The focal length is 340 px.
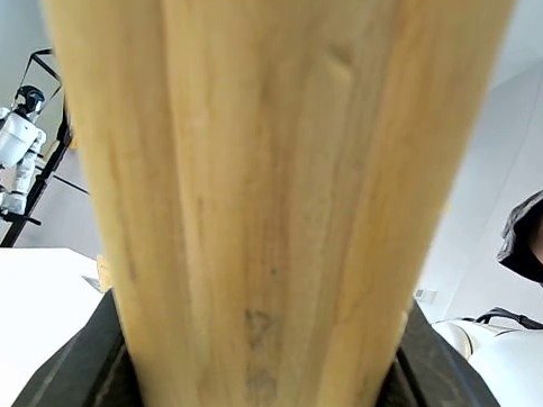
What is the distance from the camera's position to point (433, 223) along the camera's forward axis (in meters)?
0.048

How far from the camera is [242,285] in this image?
0.049 m

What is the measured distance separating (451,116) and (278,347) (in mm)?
40

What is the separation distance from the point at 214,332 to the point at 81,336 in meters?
0.028

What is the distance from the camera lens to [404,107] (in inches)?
1.62

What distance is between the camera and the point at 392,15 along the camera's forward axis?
0.125ft

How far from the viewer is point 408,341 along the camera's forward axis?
60 millimetres

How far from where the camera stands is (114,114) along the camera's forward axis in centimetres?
4.2

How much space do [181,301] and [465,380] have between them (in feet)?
0.158

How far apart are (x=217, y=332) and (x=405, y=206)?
3.3cm

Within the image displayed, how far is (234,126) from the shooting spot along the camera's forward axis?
41 millimetres

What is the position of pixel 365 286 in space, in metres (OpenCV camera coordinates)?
(0.014, 0.012, 0.050)

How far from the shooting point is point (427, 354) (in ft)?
0.190

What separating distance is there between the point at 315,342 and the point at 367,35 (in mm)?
42

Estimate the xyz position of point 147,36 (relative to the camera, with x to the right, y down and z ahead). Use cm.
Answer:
(-1.3, -1.8, 3.9)

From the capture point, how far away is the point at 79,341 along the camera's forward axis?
0.059 metres

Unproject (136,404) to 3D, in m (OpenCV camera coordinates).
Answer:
(-0.025, 0.037, 0.059)

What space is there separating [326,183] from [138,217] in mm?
26
